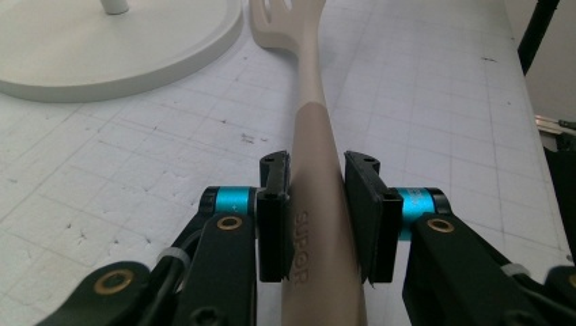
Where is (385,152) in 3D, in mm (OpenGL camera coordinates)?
(55, 6, -166)

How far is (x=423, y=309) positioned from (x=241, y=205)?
1.89 inches

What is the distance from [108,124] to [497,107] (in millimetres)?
247

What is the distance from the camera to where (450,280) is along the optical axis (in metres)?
0.052

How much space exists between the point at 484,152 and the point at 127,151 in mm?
202

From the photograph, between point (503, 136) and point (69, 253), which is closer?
point (69, 253)

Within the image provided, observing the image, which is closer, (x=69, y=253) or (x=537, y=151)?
(x=69, y=253)

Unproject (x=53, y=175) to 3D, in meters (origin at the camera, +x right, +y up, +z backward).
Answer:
(-0.123, -0.007, -0.153)

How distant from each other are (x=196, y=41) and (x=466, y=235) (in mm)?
214

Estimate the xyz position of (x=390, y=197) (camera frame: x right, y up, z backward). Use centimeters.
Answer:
(2.3, -0.8, -6.6)

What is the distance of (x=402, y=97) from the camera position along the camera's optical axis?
197 millimetres

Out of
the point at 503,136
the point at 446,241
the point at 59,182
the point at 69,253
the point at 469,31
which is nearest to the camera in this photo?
the point at 446,241

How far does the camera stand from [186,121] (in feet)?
0.589

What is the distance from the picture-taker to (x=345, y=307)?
6.8cm

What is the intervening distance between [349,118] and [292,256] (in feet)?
0.408

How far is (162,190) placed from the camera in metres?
0.148

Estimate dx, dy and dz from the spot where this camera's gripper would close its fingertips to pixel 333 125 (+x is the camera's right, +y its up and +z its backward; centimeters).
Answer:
(1.8, 3.0, -6.5)

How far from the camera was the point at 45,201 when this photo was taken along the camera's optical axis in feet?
0.472

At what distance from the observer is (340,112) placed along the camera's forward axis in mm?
187

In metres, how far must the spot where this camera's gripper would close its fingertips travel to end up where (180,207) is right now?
0.070

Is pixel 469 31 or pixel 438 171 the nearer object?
pixel 438 171

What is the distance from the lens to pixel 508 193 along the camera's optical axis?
0.493ft

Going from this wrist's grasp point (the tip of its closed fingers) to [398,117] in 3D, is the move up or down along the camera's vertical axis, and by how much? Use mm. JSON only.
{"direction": "up", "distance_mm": 36}

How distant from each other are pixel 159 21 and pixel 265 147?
154mm

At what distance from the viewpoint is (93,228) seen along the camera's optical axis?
0.135 meters

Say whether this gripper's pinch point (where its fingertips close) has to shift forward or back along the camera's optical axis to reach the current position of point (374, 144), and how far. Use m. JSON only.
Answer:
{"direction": "forward", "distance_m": 0.056}

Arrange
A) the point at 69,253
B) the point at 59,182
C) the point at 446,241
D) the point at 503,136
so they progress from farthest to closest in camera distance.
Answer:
the point at 503,136, the point at 59,182, the point at 69,253, the point at 446,241
